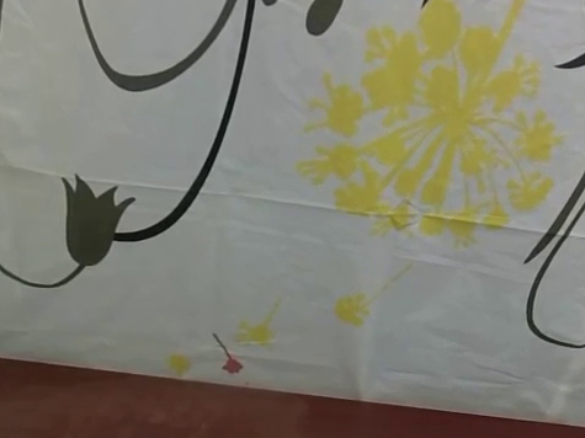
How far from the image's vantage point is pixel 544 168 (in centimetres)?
55.7

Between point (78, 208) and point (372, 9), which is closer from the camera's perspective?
point (372, 9)

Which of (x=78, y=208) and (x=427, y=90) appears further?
(x=78, y=208)

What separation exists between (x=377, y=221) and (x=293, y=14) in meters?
0.219

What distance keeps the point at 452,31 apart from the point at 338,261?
0.263 meters

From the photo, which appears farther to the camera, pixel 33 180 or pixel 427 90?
pixel 33 180

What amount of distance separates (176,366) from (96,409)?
0.333 ft

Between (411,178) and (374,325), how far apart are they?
0.630 feet

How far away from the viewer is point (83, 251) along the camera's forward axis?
64.8cm

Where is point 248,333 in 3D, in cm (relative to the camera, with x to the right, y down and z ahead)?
(-5.0, 14.6, 67.2)

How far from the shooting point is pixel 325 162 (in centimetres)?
57.4

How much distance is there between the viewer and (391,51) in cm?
52.8

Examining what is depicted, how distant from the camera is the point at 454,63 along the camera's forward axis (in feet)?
1.754

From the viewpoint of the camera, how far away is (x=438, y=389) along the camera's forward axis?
67.5 centimetres

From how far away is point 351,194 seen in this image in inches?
22.92

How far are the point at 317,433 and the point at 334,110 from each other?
38.3 cm

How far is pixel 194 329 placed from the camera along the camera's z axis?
0.680m

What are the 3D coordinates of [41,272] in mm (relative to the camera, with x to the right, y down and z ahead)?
(-267, 66, 663)

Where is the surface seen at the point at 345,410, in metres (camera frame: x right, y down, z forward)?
(0.062, 0.253, 0.673)

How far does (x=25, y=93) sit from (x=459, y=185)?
0.419 m

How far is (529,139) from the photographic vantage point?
1.798ft
